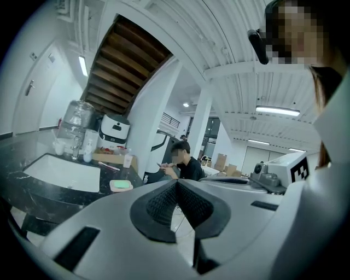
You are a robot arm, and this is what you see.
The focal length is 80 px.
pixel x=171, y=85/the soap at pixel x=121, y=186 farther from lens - pixel x=171, y=85
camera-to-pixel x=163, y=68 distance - 1.7 meters
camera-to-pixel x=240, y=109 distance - 2.3 meters
